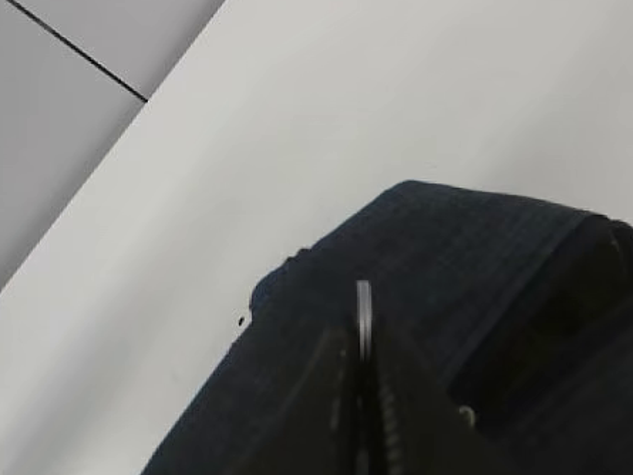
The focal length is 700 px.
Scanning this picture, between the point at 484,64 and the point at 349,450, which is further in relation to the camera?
the point at 484,64

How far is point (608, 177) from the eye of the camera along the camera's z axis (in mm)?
358

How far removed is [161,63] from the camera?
0.81 meters

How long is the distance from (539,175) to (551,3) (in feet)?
0.46

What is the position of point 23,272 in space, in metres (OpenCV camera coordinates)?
(-0.312, 0.037, 0.781)

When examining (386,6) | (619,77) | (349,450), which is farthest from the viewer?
(386,6)

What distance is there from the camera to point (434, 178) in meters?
0.44

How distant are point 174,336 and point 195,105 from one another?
0.27 meters

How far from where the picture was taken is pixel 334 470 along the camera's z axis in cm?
7.7

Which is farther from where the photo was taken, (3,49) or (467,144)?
(3,49)

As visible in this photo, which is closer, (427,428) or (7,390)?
(427,428)

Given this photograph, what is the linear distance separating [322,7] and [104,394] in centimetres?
38.6

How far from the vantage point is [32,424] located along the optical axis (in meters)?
0.61

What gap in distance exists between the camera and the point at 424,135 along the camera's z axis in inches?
18.45

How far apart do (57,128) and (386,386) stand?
76.8 centimetres

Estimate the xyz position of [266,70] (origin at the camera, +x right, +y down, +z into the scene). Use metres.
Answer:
(-0.046, -0.156, 0.656)

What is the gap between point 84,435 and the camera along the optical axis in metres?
0.55

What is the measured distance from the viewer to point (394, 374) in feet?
0.32

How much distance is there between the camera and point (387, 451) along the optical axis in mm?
81

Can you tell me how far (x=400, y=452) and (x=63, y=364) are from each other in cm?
59.9

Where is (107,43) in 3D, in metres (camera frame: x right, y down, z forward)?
(-0.225, -0.210, 0.776)

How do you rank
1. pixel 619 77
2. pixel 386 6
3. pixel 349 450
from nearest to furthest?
pixel 349 450 → pixel 619 77 → pixel 386 6

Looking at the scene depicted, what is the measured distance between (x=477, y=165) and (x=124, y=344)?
1.069ft
